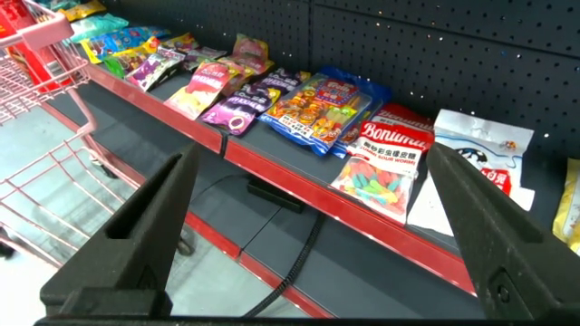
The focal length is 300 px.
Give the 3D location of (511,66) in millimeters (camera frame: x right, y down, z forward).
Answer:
(369, -161, 504)

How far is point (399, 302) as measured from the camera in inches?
30.09

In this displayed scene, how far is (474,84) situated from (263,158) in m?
0.412

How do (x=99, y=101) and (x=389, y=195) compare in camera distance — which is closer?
(x=389, y=195)

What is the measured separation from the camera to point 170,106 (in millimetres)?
674

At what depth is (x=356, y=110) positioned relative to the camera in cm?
59.1

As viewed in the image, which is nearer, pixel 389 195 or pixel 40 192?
pixel 389 195

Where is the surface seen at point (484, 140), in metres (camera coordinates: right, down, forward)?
(0.322, -0.036, 0.501)

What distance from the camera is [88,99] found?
1.389 metres

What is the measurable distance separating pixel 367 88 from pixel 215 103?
1.104ft

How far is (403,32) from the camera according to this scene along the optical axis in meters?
0.566

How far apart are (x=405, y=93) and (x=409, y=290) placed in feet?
1.655

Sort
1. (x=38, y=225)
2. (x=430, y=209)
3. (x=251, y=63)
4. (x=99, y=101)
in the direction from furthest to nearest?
(x=99, y=101), (x=38, y=225), (x=251, y=63), (x=430, y=209)

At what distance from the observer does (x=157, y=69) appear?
747 mm

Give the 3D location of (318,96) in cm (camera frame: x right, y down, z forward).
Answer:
(5.7, -13.6, 62.0)

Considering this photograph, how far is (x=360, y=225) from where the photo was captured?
48.1 centimetres

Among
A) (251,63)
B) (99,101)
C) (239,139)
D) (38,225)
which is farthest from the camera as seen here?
(99,101)

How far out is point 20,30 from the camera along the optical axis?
17.42 inches

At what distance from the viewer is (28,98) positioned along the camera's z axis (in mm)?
527

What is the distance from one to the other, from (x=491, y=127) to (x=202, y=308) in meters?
0.858

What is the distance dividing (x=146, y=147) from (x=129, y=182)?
0.150m

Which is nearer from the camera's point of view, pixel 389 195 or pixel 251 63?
pixel 389 195

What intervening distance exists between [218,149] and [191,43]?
1.540 ft
